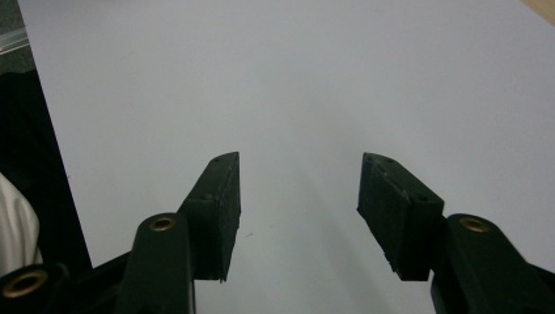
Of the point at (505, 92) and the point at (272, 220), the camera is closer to the point at (272, 220).
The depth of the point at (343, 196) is 23.8 cm.
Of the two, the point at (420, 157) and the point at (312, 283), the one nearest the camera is the point at (312, 283).
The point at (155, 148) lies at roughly 25.8 cm from the camera.
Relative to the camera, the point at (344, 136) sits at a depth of 25.8 cm.
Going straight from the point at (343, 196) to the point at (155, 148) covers 17.2 cm.
